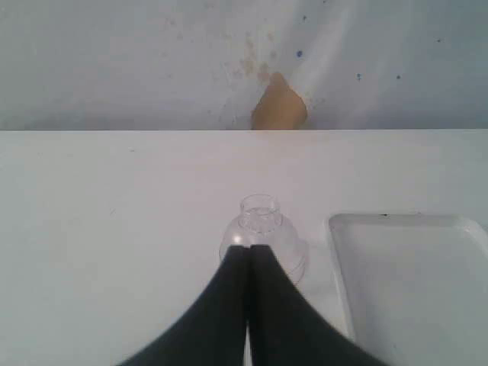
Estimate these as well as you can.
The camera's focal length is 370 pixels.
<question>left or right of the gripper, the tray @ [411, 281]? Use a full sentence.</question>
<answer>Aligning the TCP with the tray @ [411, 281] requires a shift to the right.</answer>
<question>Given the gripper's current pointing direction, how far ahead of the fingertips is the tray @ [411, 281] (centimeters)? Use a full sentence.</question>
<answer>The along-axis distance from the fingertips to the tray @ [411, 281] works out to 20.9 centimeters.</answer>
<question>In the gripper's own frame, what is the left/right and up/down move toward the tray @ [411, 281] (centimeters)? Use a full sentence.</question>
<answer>The in-plane displacement from the gripper axis to the tray @ [411, 281] amounts to 16.4 centimeters right and 16.6 centimeters down.</answer>
